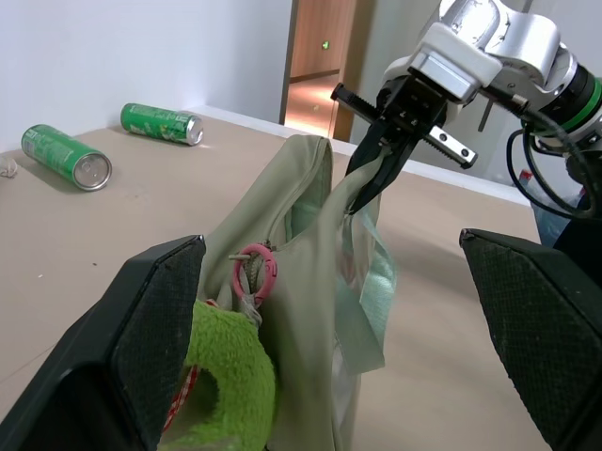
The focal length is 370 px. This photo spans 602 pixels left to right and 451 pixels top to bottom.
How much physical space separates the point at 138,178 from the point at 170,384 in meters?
0.493

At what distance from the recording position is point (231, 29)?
0.883m

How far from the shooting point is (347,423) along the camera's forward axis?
0.245 m

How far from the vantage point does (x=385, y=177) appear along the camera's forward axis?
0.259 meters

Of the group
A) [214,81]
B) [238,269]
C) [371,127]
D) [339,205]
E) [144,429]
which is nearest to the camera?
[144,429]

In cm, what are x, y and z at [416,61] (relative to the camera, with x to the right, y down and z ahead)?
(7.6, -10.8, 24.3)

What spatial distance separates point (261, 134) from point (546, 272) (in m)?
0.738

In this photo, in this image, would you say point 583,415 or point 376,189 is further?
point 376,189

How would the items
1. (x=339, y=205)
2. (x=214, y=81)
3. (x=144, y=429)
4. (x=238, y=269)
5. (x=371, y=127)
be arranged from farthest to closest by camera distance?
(x=214, y=81), (x=371, y=127), (x=339, y=205), (x=238, y=269), (x=144, y=429)

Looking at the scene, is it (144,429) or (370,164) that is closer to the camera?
(144,429)

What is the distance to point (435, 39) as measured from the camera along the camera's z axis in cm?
23.5

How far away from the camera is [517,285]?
0.077 meters

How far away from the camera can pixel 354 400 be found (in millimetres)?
258

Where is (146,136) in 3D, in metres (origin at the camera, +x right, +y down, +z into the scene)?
(-0.276, -0.158, 0.661)

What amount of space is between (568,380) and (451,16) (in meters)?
0.256

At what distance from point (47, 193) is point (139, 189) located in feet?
0.346

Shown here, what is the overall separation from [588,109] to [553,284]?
32.6 centimetres

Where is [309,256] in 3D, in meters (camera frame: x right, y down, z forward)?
(0.004, 0.013, 0.154)

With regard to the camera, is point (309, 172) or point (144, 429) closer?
point (144, 429)

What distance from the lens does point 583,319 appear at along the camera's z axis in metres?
0.061

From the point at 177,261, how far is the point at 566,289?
0.077 metres

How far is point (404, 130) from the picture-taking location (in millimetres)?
266

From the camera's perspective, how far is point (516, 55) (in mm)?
264
